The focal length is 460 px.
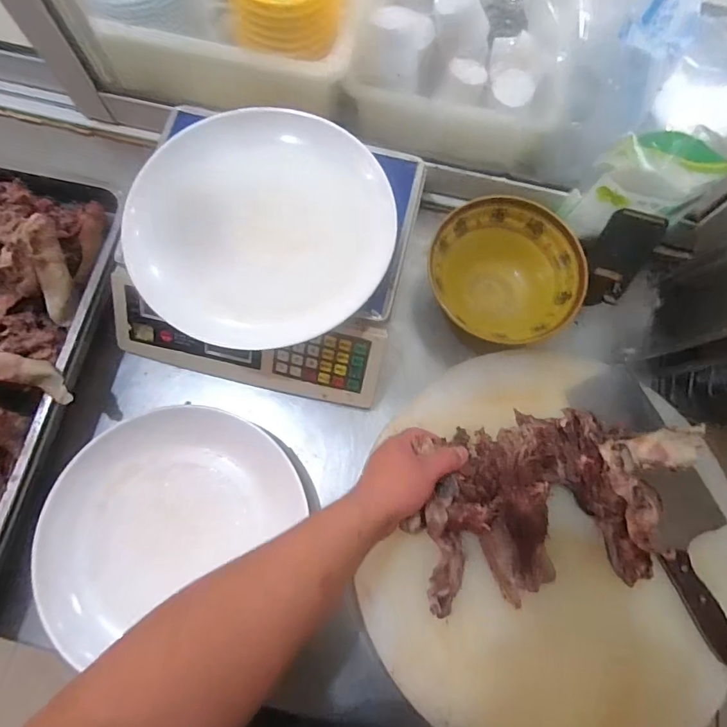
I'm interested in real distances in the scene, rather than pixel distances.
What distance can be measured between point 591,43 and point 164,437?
747 mm

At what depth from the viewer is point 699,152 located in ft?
1.519

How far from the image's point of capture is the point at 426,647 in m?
0.484

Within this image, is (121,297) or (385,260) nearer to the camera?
(385,260)

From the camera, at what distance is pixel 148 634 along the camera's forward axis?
0.929ft

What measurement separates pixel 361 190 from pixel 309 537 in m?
0.362

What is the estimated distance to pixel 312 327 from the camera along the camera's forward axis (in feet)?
1.615

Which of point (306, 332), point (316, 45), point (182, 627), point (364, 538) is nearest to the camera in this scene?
point (182, 627)

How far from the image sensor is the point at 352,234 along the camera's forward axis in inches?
19.89

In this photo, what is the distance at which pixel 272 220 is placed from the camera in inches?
19.90

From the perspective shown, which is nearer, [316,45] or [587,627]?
[587,627]

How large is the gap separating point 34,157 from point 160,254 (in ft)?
1.005

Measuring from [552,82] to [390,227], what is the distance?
0.383 meters

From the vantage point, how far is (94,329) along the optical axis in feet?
1.980

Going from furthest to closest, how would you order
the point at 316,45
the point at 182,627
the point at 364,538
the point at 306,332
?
the point at 316,45
the point at 306,332
the point at 364,538
the point at 182,627

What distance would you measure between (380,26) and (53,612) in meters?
0.825

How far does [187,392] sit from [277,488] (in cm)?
18.4

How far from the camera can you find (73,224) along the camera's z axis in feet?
1.844

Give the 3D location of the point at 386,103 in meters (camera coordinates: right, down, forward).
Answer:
(0.035, -0.393, 0.693)

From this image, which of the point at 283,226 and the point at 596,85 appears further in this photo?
the point at 596,85

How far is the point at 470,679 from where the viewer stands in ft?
1.603

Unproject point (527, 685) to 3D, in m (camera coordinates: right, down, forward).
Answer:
(0.178, 0.350, 0.497)

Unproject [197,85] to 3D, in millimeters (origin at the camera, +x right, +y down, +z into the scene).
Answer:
(-246, -412, 679)
